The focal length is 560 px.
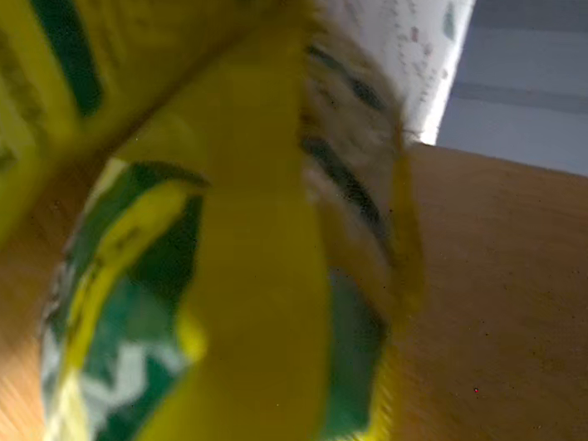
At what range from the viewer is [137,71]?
0.09 meters

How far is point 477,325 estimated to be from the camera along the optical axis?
0.901ft

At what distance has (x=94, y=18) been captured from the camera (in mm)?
77

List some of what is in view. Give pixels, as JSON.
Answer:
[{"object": "fertilizer bag", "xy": [219, 372]}]

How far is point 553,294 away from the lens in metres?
0.28

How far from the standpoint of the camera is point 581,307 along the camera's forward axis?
0.28 metres

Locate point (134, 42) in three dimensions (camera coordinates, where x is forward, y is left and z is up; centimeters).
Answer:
(8.5, 2.6, 2.7)

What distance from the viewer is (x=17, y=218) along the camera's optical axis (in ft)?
0.27

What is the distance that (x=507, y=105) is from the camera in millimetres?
465

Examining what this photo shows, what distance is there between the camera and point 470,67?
48.1cm

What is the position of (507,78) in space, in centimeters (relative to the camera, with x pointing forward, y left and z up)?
(46.8, -16.0, 10.5)
